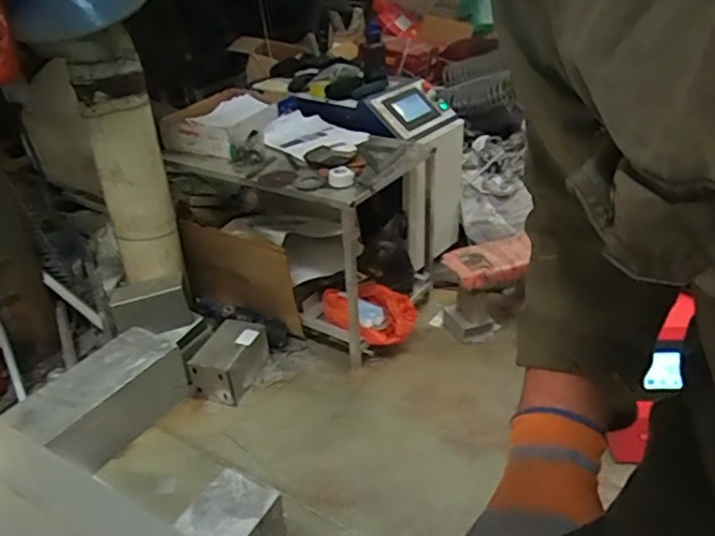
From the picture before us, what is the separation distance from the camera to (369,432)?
1698 mm

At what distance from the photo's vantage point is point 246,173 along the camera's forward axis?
183.4 cm

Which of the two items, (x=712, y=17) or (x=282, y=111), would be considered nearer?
(x=712, y=17)

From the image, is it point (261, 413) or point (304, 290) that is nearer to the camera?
point (261, 413)

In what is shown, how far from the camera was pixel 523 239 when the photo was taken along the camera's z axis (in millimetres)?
2021

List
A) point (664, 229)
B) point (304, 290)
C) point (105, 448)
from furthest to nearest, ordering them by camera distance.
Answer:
point (304, 290)
point (105, 448)
point (664, 229)

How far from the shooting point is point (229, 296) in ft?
6.698

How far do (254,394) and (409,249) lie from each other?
29.28 inches

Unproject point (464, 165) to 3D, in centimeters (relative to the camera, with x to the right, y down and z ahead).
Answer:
(42.2, -40.8, 241.1)

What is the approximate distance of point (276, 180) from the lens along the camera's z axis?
1.750 meters

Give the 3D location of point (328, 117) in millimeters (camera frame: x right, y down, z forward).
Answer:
(-107, -548, 2177)

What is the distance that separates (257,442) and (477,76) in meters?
1.892

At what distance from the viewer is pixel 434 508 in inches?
58.05

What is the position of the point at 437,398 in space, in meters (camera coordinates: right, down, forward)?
(0.233, 0.385, 1.784)

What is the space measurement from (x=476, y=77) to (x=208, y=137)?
1381mm

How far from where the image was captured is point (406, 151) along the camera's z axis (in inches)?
72.93

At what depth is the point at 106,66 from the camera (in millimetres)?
1600

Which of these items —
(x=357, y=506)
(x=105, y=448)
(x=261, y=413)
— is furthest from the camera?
(x=261, y=413)

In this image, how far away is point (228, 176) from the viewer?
1832 millimetres

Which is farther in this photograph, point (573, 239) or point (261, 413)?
point (261, 413)

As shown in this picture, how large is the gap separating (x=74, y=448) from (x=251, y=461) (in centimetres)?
92.3

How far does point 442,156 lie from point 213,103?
2.813 feet

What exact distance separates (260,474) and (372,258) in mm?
781
